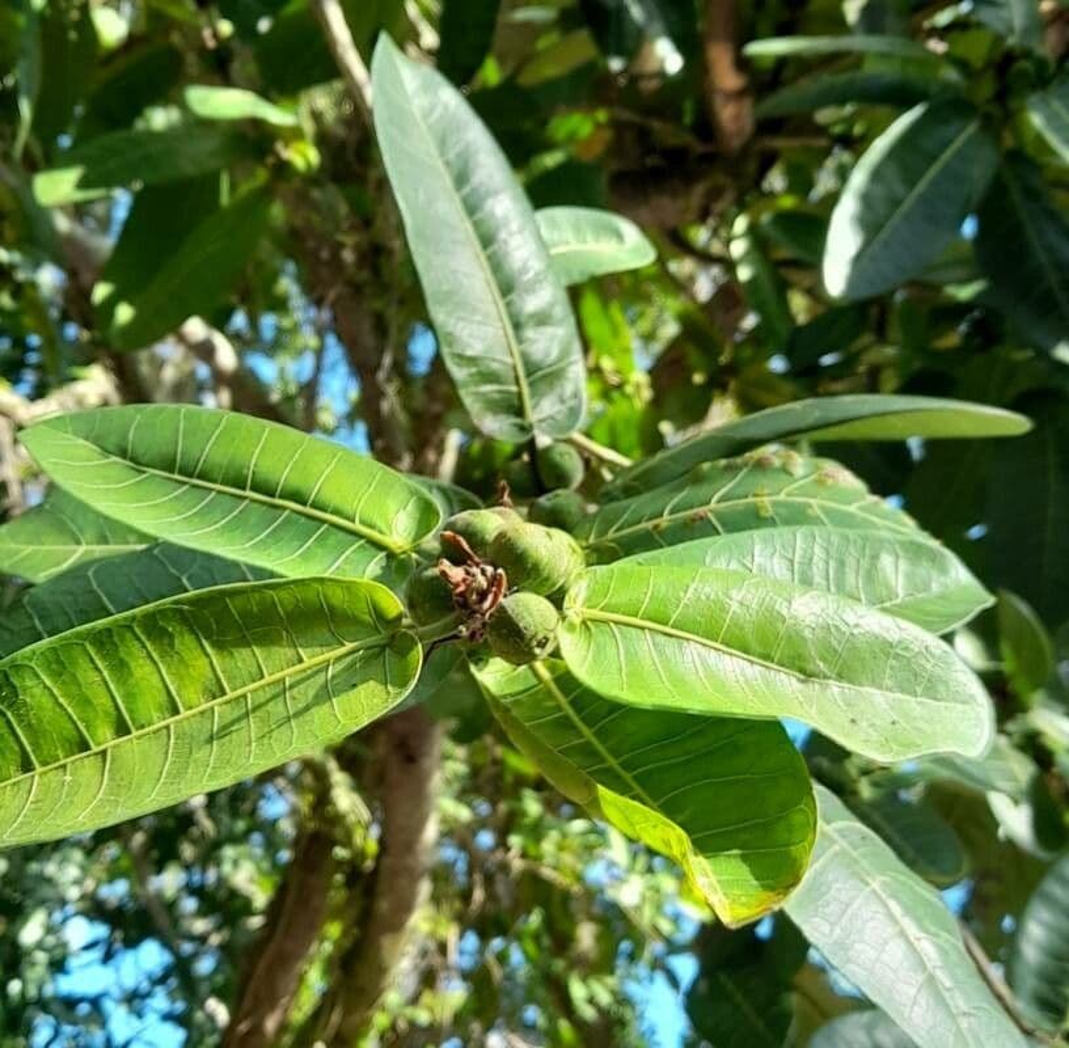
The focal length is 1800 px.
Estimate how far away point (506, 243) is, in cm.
44.0
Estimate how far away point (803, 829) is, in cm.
34.1
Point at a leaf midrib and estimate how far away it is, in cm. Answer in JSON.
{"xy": [746, 655], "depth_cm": 33.1}
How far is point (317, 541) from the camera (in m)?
0.364
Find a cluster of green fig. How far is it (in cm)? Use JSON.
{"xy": [506, 567], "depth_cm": 35.6}
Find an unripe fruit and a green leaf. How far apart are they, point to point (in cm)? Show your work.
Unripe fruit: pixel (536, 557), depth ≈ 35.3 cm
Green leaf: pixel (772, 658), depth ≈ 32.9 cm
Offset in the image plane ≈ 4.7 cm
Depth offset = 35.3 − 32.9 = 2.4 cm
Straight-line distance = √(offset in the image plane² + depth offset²) = √(4.7² + 2.4²) = 5.3 cm
